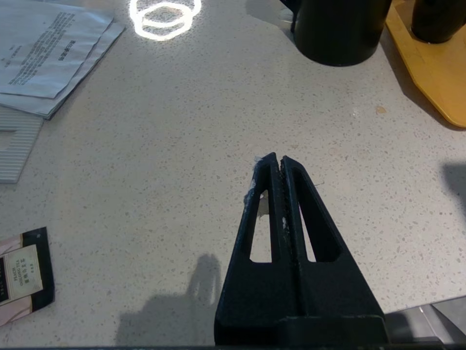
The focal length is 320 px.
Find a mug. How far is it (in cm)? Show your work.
Location: (337, 27)
Endpoints: (292, 33), (380, 33)
Size in pixels = 380 - 292 = 88 px
Actual size ≈ 12.6 cm
Distance = focal length × actual size / size in pixels = 320 × 12.6 / 88 = 45.8 cm
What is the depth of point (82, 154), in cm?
40.0
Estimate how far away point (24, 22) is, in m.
0.518
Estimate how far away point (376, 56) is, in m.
0.481
